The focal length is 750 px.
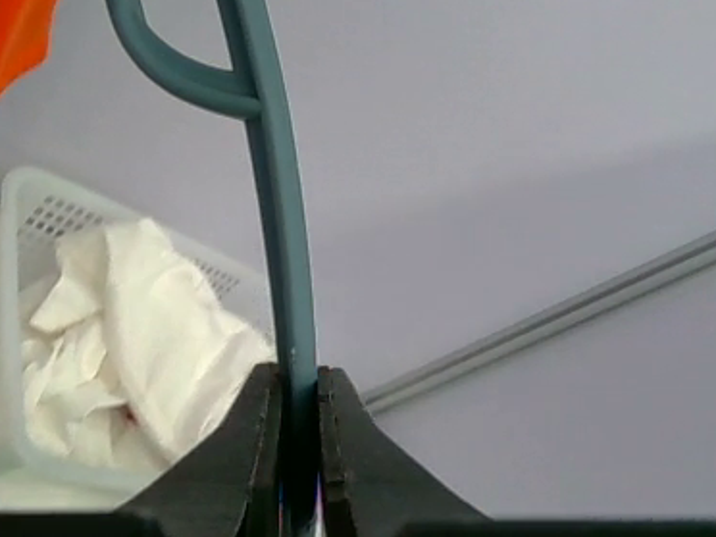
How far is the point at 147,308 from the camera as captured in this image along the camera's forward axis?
2.053 feet

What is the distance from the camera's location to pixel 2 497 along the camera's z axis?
21.79 inches

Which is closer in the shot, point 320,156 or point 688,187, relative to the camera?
point 320,156

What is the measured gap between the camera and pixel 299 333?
12.8 centimetres

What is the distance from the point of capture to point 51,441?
1.815ft

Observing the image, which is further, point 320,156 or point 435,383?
point 435,383

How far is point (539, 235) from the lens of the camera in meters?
0.864

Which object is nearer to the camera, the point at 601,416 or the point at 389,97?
the point at 389,97

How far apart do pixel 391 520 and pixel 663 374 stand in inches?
35.19

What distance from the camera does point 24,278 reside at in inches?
25.11

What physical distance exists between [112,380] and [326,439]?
534 millimetres

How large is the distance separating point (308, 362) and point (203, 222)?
651 millimetres

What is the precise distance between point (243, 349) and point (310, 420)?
584 millimetres

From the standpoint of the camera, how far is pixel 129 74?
608 mm

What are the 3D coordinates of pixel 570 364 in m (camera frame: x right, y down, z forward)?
(0.269, 0.123, 0.965)

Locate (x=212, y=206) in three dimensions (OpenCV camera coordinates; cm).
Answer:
(-14.5, -6.1, 74.4)

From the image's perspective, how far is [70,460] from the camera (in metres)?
0.519
